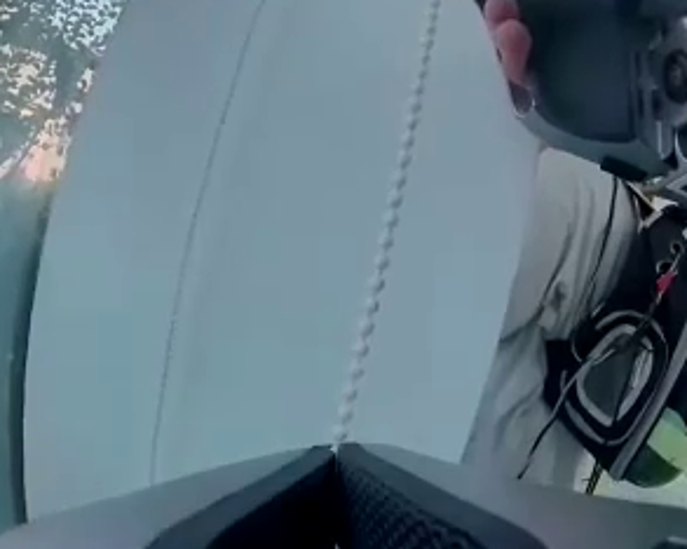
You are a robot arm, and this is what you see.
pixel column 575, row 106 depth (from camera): 5 in
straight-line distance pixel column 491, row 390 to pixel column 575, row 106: 19 in
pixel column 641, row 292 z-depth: 17 in
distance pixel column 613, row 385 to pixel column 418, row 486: 21 in
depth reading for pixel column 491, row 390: 20 in
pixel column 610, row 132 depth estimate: 5 in
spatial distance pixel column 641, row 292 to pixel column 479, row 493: 21 in
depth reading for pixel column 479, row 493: 3 in
